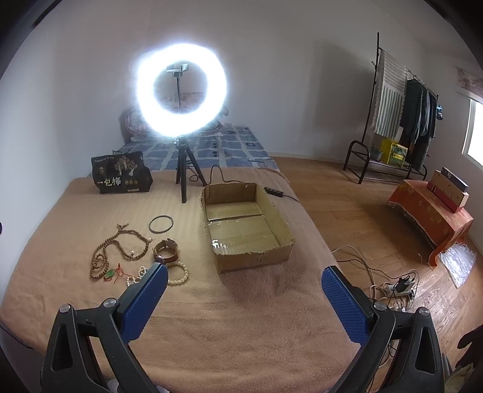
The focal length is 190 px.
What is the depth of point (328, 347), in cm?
23.5
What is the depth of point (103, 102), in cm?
73.3
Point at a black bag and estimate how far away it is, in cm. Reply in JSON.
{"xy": [114, 172], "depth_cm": 54.0}
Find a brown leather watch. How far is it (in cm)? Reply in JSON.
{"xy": [168, 245], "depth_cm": 39.9}
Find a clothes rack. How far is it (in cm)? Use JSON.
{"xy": [396, 178], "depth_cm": 195.3}
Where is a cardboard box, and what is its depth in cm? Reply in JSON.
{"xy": [249, 234], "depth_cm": 45.8}
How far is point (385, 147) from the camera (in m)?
1.542
